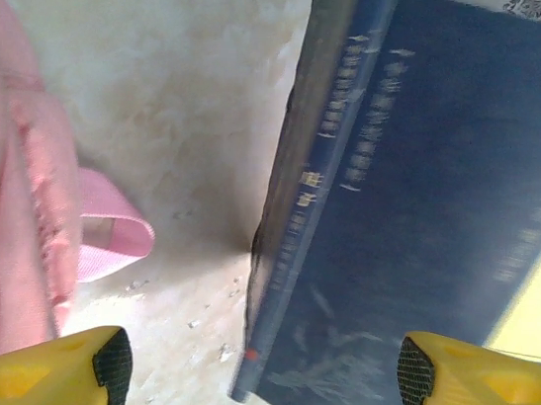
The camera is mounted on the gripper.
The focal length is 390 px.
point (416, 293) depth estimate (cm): 14.2
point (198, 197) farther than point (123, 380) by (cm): 17.5
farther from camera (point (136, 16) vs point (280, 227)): point (136, 16)
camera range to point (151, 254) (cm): 24.5
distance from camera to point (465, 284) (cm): 13.7
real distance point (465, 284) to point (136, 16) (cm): 22.0
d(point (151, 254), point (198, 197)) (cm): 4.9
